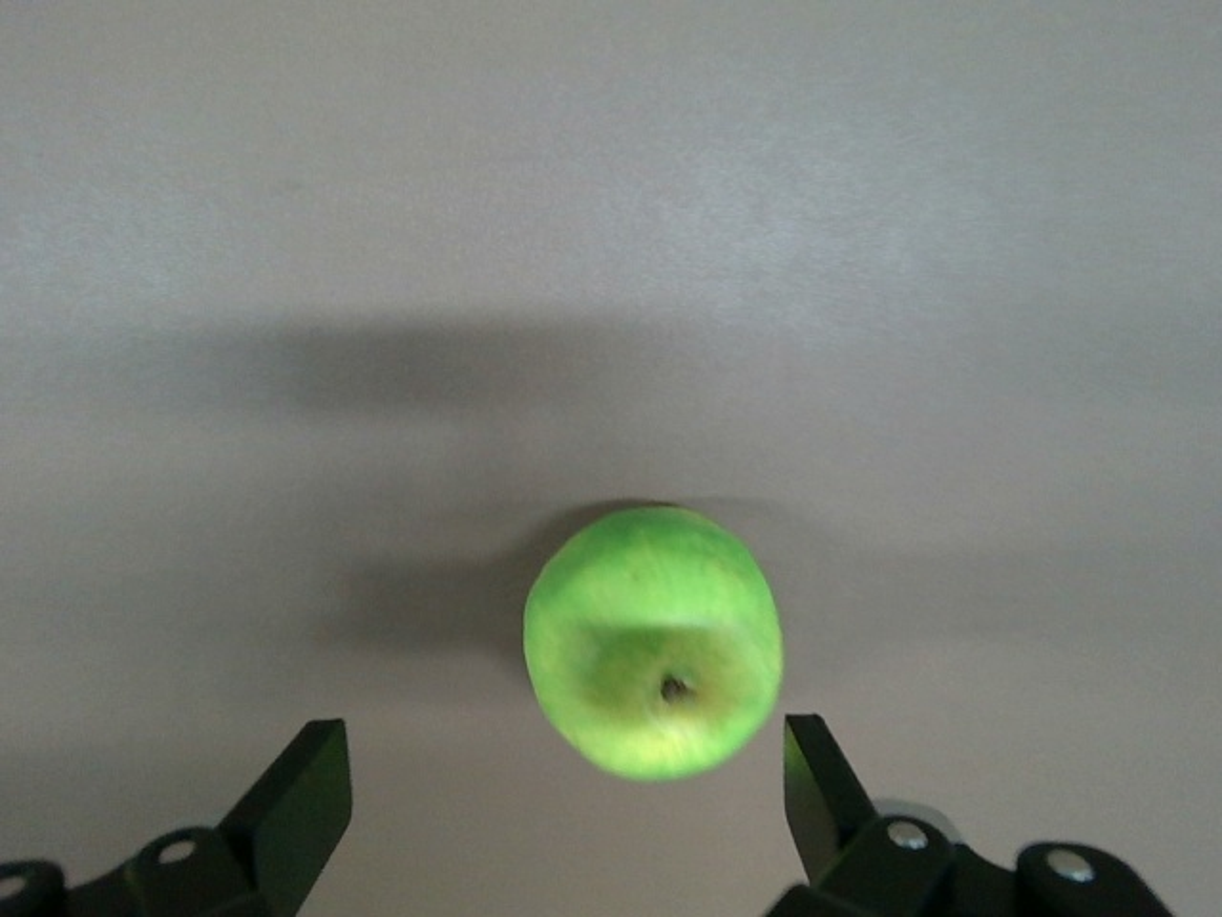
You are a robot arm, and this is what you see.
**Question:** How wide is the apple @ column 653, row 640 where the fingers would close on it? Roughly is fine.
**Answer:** 7 cm

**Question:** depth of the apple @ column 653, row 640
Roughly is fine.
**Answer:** Roughly 20 cm from the viewpoint.

